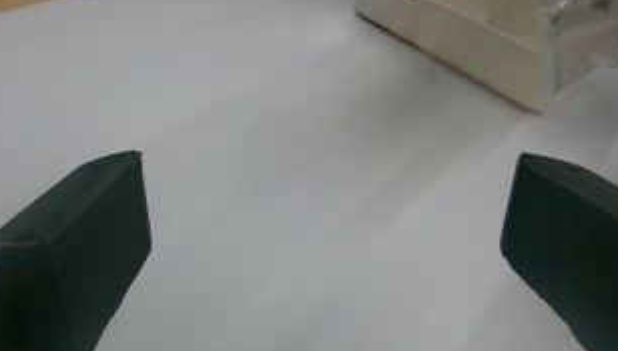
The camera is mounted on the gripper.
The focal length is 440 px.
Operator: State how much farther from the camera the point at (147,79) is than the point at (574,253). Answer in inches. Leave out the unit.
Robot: 10
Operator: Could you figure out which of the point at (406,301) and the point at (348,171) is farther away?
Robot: point at (348,171)
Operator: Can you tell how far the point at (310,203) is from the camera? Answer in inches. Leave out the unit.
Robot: 10
